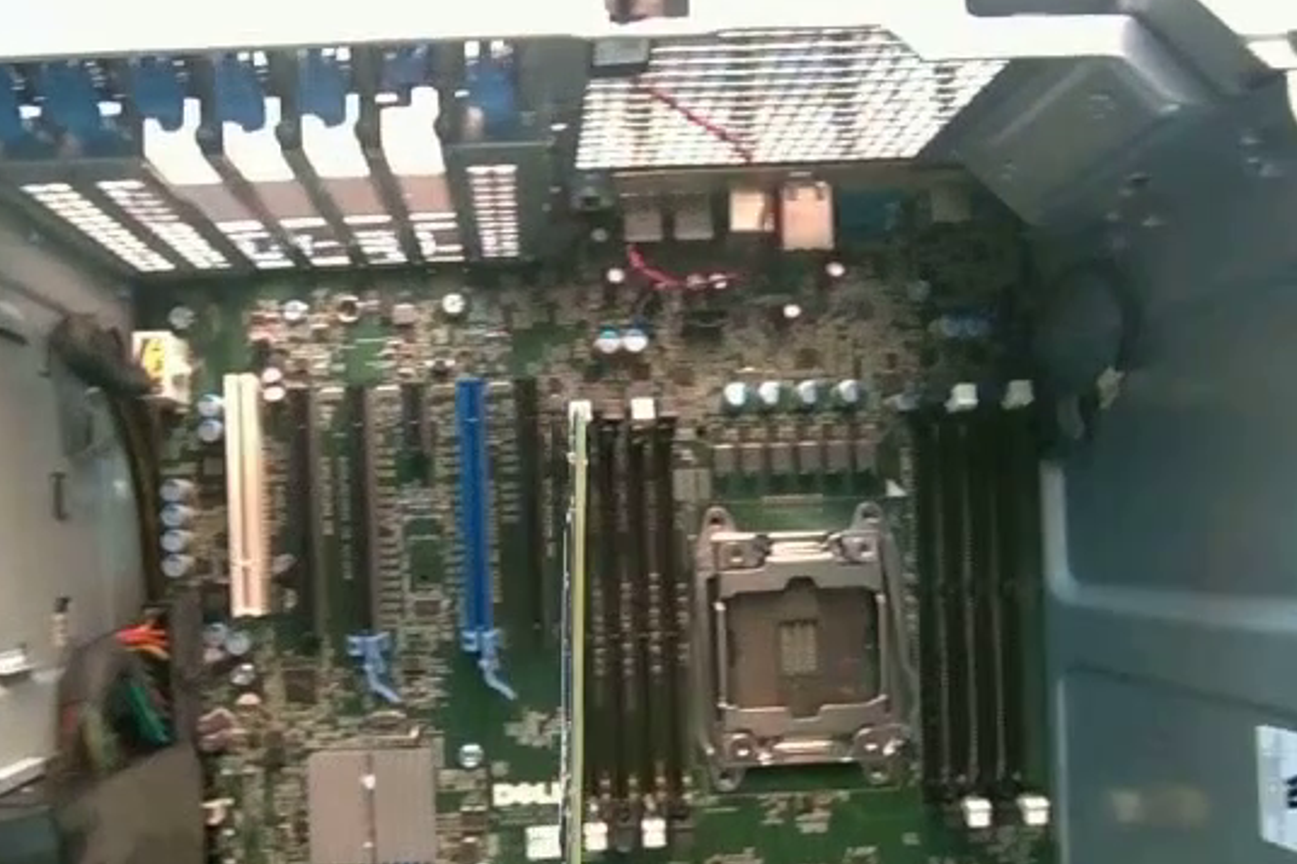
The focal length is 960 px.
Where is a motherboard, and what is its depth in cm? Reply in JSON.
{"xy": [615, 567], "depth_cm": 34.7}
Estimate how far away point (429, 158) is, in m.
0.256
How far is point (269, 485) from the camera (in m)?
0.349
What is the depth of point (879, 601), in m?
0.344
